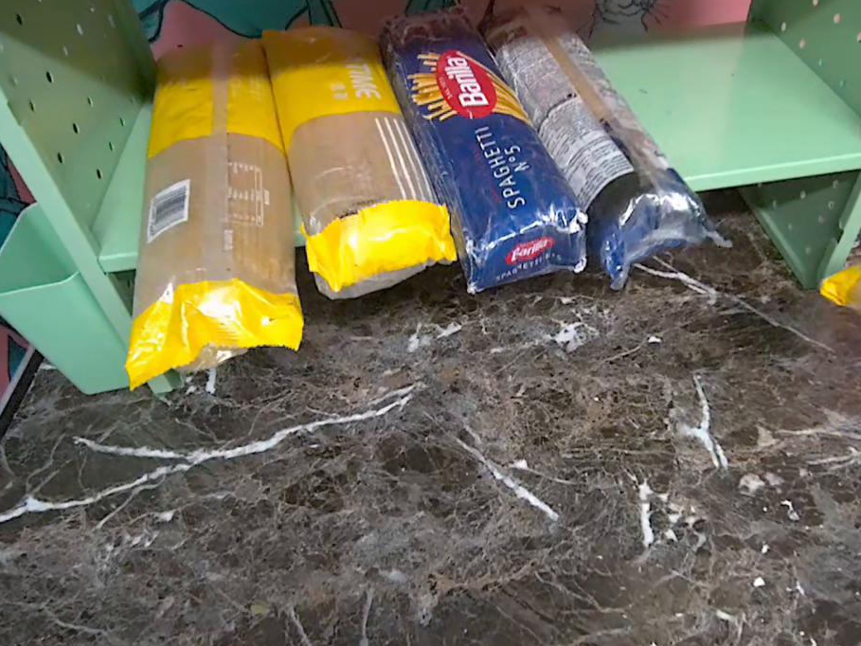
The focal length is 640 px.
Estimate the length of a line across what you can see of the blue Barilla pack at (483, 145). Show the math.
Actual size: about 6.3 cm
Edges: (427, 167), (532, 127)
Apparent size = sqrt((532 - 427)^2 + (167 - 127)^2) = 112 px
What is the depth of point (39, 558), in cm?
37.9
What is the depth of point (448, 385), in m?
0.459
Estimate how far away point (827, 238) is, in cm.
47.7
